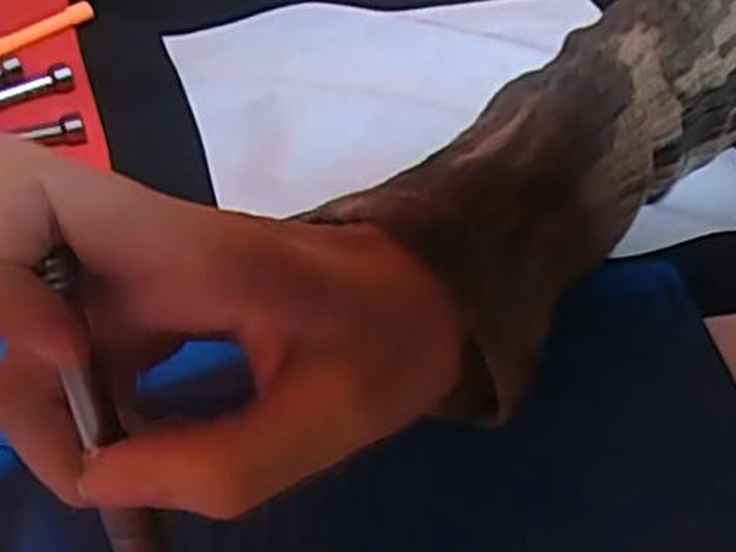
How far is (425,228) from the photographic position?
225mm

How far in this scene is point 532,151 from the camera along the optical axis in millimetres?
255

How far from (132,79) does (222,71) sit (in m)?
0.04

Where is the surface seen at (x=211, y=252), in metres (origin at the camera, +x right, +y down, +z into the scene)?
(-0.028, -0.004, 0.160)

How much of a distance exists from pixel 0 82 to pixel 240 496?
287mm

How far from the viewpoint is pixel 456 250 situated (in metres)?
0.22

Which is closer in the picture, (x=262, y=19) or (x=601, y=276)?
(x=601, y=276)

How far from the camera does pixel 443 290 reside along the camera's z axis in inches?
8.56

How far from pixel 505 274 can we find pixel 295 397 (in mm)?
80

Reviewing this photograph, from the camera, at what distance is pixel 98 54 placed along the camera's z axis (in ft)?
1.39

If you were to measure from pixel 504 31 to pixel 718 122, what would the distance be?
133 millimetres

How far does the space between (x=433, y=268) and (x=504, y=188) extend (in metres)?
0.04

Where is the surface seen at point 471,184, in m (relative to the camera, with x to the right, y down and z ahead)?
(0.028, -0.024, 0.241)

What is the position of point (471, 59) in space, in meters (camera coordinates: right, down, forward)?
(0.047, -0.096, 0.403)

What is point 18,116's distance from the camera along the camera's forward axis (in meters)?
0.38

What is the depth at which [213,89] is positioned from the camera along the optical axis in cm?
38.8

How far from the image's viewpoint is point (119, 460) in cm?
16.9

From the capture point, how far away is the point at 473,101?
38.0 centimetres

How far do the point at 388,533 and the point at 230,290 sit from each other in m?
0.10
